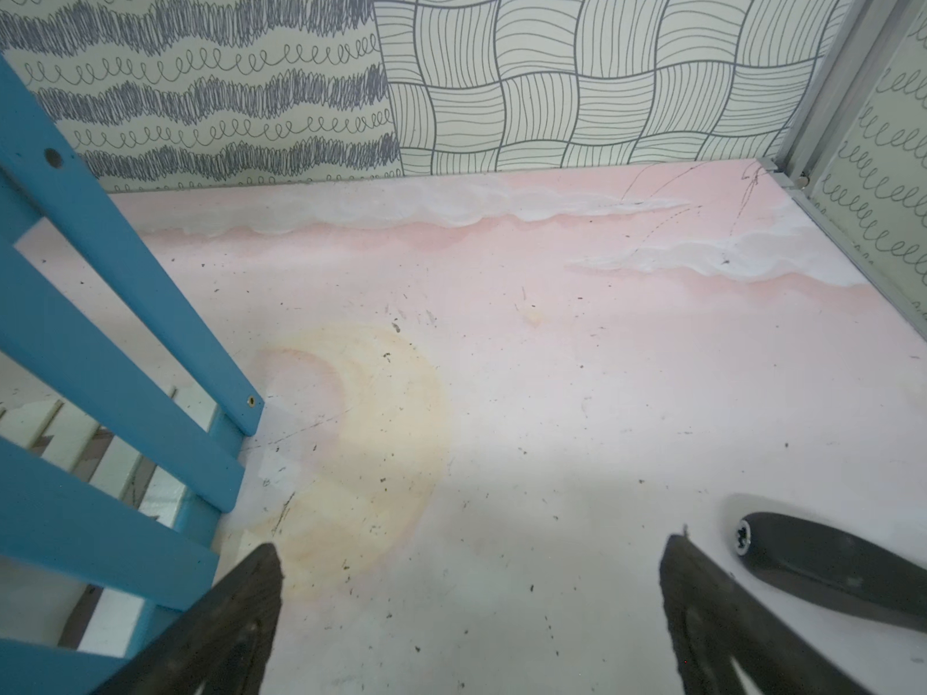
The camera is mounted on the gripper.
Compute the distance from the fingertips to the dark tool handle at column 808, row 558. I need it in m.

Around 0.13 m

